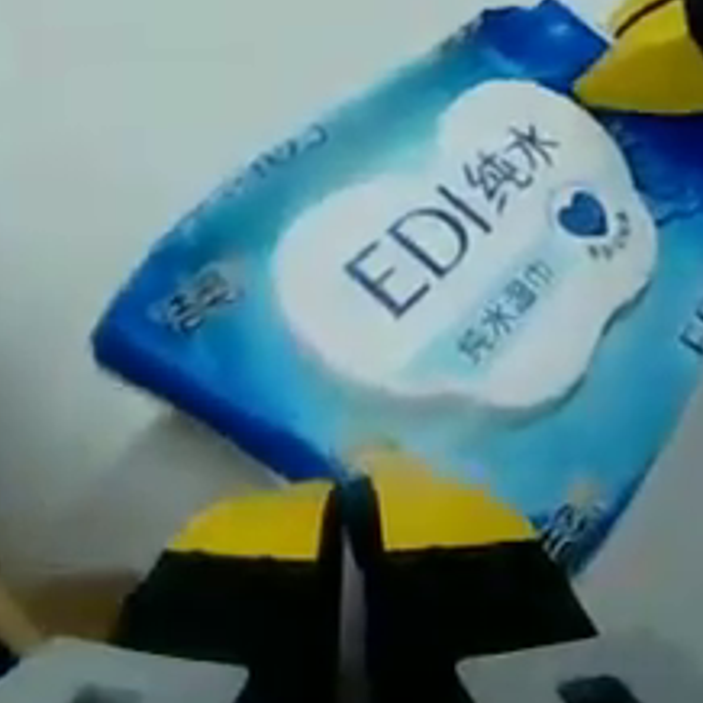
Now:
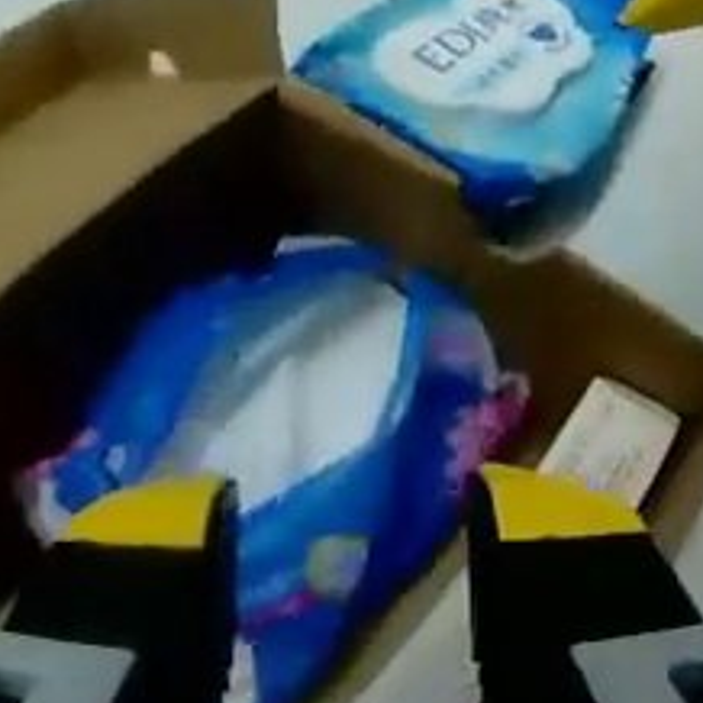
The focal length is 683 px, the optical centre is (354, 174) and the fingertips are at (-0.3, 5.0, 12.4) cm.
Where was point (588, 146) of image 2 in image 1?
[636, 458]
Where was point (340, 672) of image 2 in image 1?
out of view
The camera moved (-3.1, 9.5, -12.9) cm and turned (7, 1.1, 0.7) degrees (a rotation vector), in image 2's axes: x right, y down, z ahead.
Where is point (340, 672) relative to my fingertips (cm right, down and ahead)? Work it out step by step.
Match in image 1: out of view, so can't triangulate
Depth by eye ≈ 15.7 cm
Right of the camera ≈ -0.4 cm
Down from the camera ≈ 14.2 cm
From the fingertips = (right, down, depth) - fingertips = (-0.4, 14.2, 15.7) - (-0.3, 5.0, 12.4) = (-0.1, 9.2, 3.3) cm
Is that point where the fingertips would close? no
